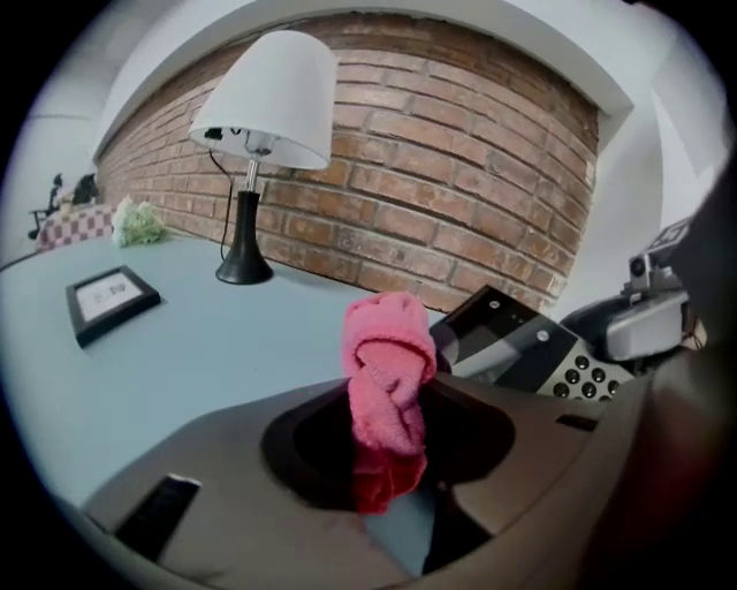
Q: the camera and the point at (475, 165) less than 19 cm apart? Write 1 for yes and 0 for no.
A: 0
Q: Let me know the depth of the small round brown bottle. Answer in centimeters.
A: I can't see the small round brown bottle here.
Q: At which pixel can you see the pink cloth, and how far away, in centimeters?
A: (386, 368), 8.0 cm
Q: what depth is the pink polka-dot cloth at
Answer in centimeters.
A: I'd need a view that shows the pink polka-dot cloth, and this one doesn't.
